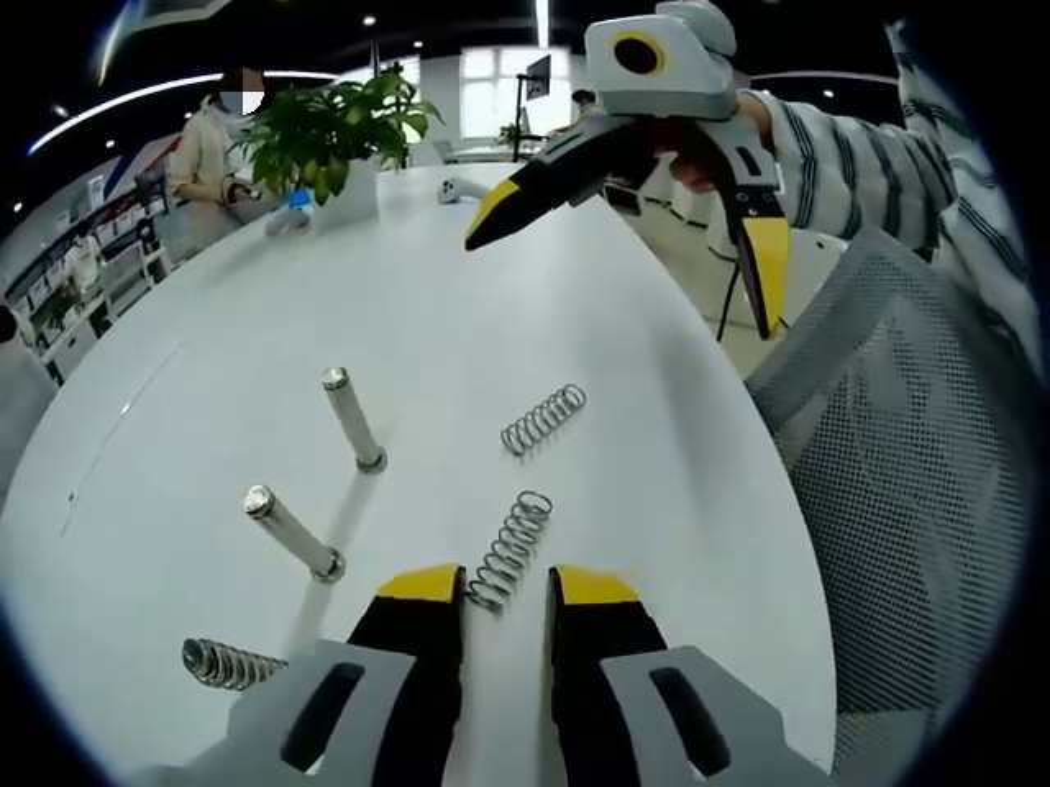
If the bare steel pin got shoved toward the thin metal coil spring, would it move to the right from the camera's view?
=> yes
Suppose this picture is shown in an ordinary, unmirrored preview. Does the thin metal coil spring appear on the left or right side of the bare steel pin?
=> right
